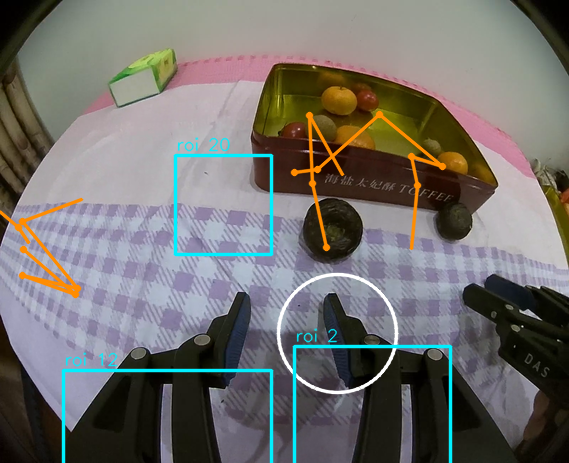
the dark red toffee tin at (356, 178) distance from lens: 0.150 m
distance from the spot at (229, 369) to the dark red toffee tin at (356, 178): 0.142 m
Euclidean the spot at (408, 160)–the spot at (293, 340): 0.140 m
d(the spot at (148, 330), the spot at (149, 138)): 0.212 m
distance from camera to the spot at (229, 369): 0.071 m
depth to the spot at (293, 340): 0.121 m
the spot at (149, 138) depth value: 0.200 m
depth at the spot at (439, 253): 0.153 m
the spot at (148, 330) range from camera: 0.115 m
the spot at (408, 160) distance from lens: 0.128 m
